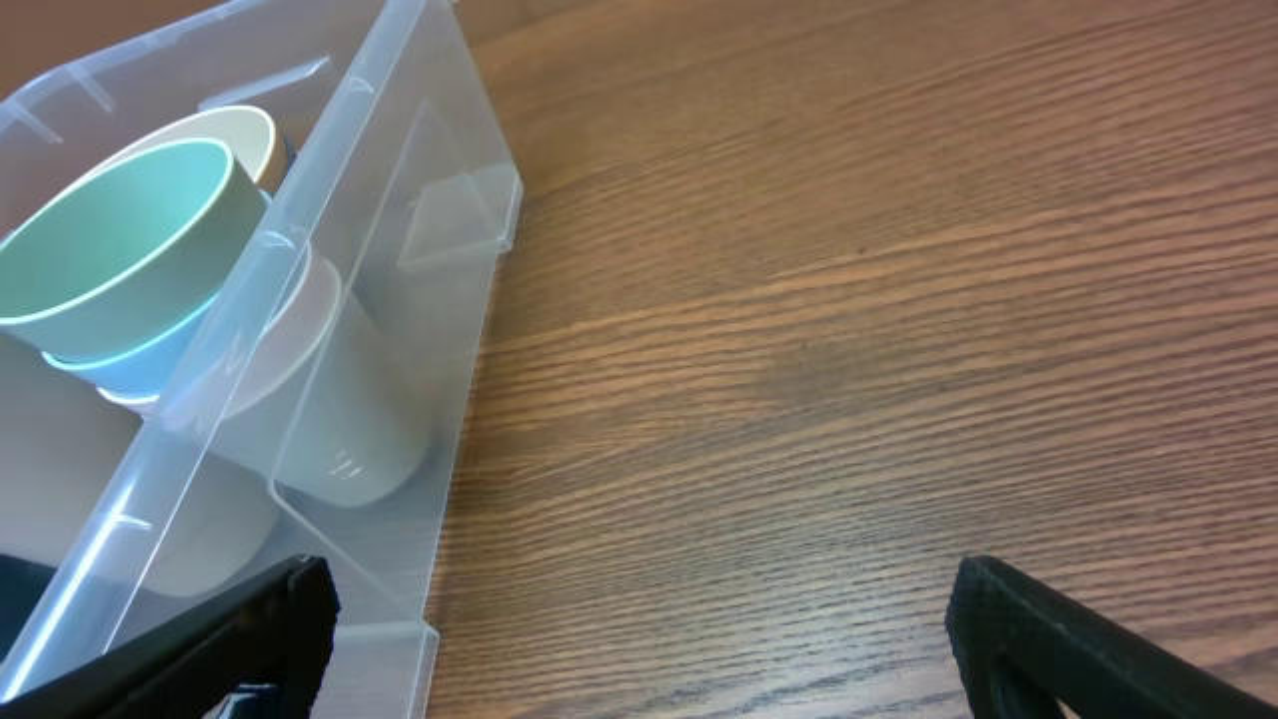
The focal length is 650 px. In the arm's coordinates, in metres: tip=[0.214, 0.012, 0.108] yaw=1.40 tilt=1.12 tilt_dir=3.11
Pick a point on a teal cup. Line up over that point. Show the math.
Teal cup: at (128, 228)
Going straight down, the gripper lands: below the image
Offset right in the image ≈ -0.167 m
Offset up in the image ≈ 0.127 m
Image right, in the arm's axes = (cos(yaw), sin(yaw)) = (cos(1.40), sin(1.40)) = (0.170, 0.985)
Image up, in the arm's axes = (-sin(yaw), cos(yaw)) = (-0.985, 0.170)
Move = offset right × image right + offset up × image up = -0.167 × (0.170, 0.985) + 0.127 × (-0.985, 0.170) = (-0.153, -0.143) m
Target = tip + move = (0.214, 0.012) + (-0.153, -0.143) = (0.061, -0.131) m
Distance to move = √((-0.153)² + (-0.143)²) = 0.209 m
Lined up before moving (within 0.02 m)? 0.209 ≥ 0.02, so no
